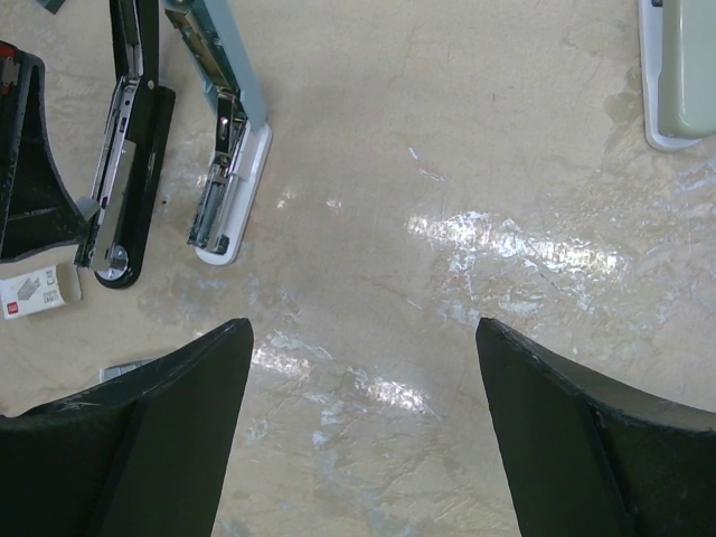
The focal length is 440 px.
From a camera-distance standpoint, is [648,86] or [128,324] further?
[128,324]

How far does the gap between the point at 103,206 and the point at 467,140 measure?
247 mm

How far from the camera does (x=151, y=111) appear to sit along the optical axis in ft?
1.019

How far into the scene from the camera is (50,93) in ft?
1.127

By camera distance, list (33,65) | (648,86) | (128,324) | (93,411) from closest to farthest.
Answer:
(93,411) → (33,65) → (648,86) → (128,324)

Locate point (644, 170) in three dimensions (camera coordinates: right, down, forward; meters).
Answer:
(0.168, -0.063, 0.263)

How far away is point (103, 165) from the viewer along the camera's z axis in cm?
29.6

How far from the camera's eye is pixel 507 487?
27.4cm

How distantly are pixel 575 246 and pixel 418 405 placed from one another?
0.460 ft

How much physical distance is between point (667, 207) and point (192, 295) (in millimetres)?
316

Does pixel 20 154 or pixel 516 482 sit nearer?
pixel 516 482

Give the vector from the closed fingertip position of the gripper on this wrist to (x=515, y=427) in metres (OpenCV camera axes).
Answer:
(0.039, 0.021, -0.037)

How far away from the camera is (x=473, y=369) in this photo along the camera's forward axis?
0.280 m

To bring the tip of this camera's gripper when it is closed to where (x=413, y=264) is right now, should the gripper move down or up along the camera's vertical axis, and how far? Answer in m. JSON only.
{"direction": "up", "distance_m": 0.025}

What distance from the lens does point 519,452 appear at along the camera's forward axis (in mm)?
109

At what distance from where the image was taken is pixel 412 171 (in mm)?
290

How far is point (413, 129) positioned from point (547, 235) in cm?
11.0

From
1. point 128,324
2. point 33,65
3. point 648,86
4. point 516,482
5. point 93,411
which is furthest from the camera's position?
point 128,324

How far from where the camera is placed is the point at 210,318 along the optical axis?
31.4 cm

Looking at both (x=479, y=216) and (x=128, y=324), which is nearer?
(x=479, y=216)

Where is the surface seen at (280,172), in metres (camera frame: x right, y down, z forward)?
(-0.060, -0.071, 0.306)

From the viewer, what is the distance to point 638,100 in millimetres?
265

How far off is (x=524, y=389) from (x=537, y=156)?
8.28 inches

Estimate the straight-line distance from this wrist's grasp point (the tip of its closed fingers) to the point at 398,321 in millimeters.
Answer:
142

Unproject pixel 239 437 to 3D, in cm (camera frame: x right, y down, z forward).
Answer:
(-8.9, 11.4, 30.8)

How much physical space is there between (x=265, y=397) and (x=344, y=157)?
6.85 inches

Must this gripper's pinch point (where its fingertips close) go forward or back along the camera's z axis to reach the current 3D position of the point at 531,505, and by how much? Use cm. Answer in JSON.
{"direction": "back", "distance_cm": 4.8}
